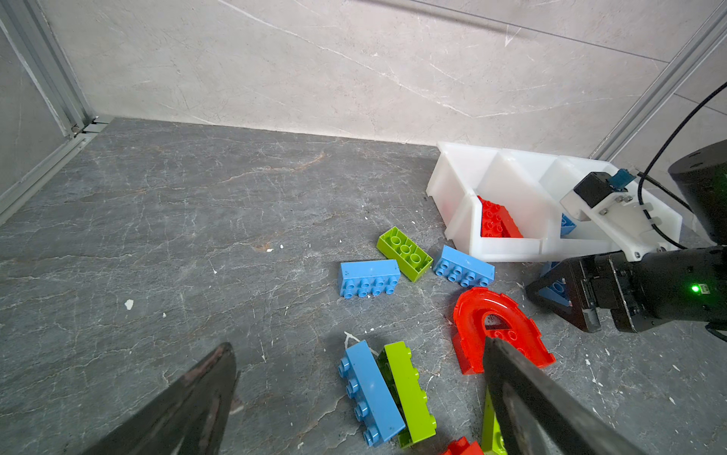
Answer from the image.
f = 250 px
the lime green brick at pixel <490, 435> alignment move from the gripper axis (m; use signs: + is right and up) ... (0.103, -0.150)
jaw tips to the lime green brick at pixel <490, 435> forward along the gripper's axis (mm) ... 45
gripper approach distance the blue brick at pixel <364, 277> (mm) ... 148
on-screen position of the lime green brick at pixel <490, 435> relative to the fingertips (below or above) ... below
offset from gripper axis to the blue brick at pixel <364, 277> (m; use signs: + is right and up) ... (0.004, -0.084)
